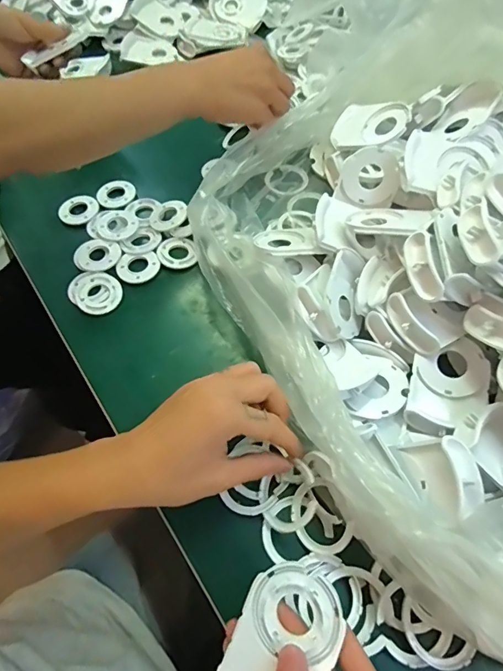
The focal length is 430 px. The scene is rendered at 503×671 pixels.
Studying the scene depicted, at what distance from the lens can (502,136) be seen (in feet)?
1.414

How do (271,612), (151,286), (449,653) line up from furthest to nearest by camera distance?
(151,286)
(449,653)
(271,612)

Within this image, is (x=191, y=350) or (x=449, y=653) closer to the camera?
(x=449, y=653)

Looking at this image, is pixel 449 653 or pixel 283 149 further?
pixel 283 149

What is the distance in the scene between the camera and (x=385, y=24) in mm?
551

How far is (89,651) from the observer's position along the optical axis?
39.0cm

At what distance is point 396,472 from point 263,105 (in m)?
0.379

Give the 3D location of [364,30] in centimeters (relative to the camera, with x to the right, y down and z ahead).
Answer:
(14.3, -38.6, 54.4)

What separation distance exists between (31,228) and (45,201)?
1.59 inches

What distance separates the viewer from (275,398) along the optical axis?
31.3 cm

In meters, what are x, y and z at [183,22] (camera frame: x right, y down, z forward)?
(-0.110, -0.506, 0.695)

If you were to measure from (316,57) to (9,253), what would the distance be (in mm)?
462

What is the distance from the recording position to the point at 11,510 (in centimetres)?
27.8

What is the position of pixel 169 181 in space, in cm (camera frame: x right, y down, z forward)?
(-10.8, -20.3, 56.6)

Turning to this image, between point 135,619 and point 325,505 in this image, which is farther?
point 135,619

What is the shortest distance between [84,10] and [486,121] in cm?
64.8

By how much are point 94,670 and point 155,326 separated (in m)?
0.310

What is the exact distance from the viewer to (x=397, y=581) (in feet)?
0.955

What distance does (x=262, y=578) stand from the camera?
0.847 ft

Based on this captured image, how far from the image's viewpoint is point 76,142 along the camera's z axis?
355mm

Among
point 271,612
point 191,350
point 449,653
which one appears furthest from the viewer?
point 191,350

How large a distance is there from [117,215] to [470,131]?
1.230 ft

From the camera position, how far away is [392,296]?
361mm
